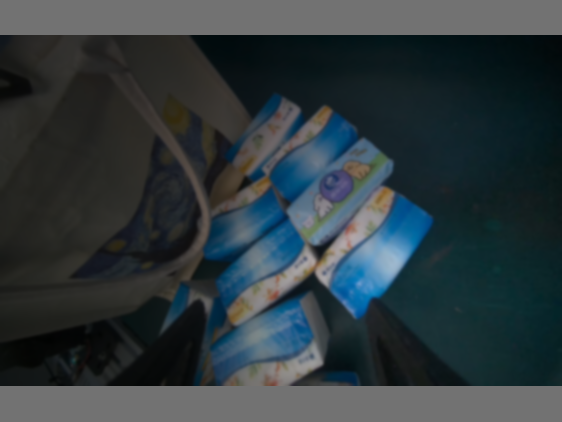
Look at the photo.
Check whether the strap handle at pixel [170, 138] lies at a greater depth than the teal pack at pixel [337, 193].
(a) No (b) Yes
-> a
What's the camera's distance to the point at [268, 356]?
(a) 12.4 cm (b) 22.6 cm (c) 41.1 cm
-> b
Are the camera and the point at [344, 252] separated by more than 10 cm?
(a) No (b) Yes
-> b
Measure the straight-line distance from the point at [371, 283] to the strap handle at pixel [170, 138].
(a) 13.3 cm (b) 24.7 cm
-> b
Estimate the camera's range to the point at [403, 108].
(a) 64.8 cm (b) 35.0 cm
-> b
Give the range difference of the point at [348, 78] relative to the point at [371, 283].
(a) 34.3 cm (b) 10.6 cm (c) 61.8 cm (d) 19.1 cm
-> d
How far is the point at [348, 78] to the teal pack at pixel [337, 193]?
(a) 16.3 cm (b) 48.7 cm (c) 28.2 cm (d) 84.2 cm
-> c
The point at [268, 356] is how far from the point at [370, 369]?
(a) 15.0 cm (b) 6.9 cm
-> a
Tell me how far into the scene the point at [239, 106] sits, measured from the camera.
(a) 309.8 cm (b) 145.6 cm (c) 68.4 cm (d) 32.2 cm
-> d
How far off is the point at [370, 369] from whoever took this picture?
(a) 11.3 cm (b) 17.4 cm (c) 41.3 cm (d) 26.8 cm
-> d
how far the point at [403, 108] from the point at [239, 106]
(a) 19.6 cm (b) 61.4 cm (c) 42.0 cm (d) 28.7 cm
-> d
